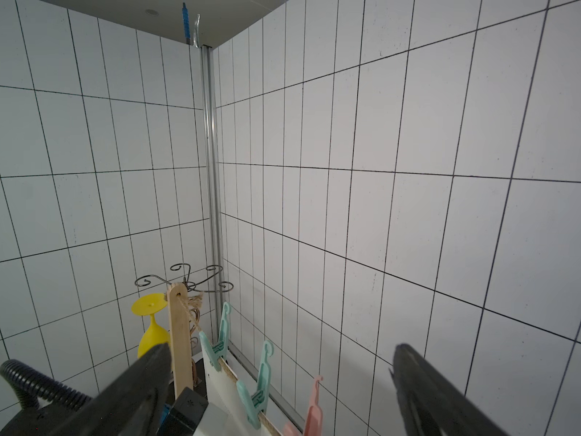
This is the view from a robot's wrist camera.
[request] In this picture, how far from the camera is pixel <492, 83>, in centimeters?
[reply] Approximately 29.3cm
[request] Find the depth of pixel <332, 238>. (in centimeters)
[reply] Approximately 50.1cm
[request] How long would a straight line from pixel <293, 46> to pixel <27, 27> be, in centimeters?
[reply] Approximately 55.2cm
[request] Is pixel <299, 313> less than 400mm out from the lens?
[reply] No
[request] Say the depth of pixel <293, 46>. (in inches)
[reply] Approximately 19.9in
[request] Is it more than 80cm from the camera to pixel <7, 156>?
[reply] No
